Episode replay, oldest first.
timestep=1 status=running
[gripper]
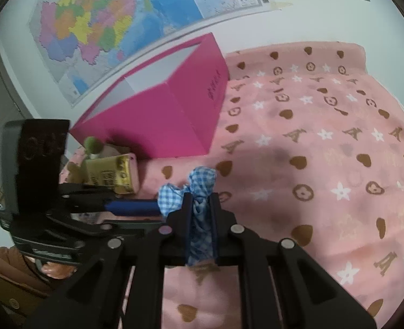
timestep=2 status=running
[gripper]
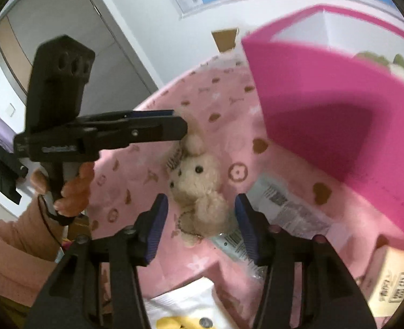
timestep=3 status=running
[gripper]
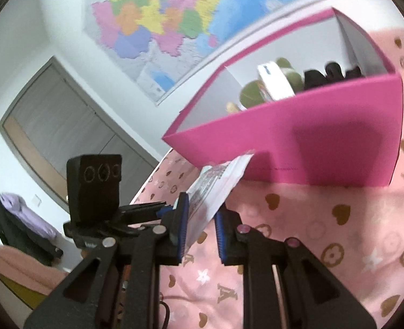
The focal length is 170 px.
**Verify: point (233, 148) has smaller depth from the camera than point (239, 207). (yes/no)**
Yes

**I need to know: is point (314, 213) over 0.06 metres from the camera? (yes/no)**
Yes

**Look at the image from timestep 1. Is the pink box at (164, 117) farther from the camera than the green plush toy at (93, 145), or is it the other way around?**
green plush toy

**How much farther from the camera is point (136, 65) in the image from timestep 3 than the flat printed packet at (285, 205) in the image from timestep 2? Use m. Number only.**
0.446

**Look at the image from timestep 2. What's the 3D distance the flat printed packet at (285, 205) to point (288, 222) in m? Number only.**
0.014

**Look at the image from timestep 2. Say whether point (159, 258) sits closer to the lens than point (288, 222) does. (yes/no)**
No

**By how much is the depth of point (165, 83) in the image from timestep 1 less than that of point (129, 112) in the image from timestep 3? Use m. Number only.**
0.943

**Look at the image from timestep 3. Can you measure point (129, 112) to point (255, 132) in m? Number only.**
1.165

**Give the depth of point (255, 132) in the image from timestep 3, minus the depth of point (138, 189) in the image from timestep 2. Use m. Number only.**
-0.071

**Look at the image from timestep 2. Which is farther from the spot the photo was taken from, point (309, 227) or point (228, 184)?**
point (228, 184)

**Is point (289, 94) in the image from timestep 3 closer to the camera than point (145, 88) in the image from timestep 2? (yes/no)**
Yes

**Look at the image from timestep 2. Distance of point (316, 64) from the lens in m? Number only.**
0.059

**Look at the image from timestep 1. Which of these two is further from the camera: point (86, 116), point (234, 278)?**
point (86, 116)

